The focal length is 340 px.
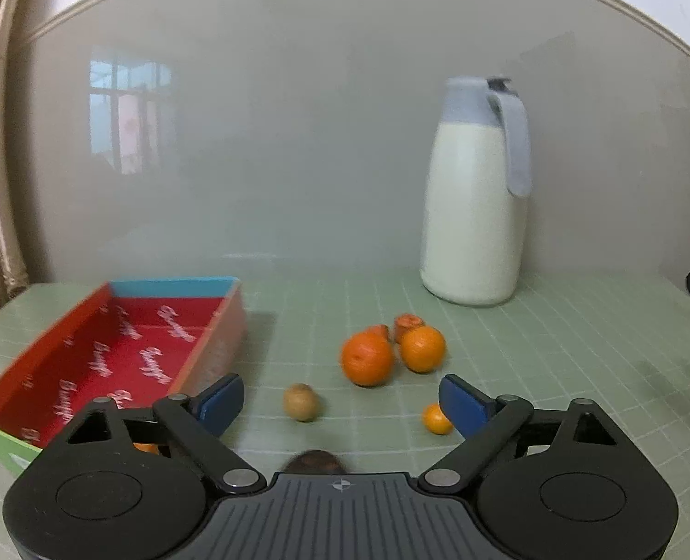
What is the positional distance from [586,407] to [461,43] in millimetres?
493

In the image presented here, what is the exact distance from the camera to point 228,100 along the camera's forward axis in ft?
1.38

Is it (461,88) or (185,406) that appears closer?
(185,406)

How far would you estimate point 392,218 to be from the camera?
18.93 inches

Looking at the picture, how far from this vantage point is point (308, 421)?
0.23 metres

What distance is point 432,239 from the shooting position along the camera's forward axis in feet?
1.29

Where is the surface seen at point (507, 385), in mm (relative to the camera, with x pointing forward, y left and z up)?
(257, -137, -87)

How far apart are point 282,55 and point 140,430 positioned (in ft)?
1.57

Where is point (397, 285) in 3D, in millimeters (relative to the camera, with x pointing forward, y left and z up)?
(447, -69, -7)

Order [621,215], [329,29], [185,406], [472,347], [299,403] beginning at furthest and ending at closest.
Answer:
[621,215], [329,29], [472,347], [299,403], [185,406]

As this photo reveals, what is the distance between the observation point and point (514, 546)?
1.46 inches

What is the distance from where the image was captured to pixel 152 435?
0.262 feet

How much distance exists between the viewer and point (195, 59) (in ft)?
1.29

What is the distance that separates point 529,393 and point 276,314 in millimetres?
270

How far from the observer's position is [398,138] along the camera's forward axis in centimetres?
44.1

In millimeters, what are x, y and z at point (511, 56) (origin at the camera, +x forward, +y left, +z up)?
(385, -245, 334)

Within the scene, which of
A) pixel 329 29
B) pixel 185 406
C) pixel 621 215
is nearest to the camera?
pixel 185 406

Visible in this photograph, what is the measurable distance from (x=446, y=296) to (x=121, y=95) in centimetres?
57.3

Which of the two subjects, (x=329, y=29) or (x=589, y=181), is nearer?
(x=329, y=29)

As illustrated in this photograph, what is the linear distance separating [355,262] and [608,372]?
14.37 inches

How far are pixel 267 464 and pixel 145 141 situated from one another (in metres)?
0.49

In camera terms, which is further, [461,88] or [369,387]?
[461,88]

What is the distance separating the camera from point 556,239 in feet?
1.59
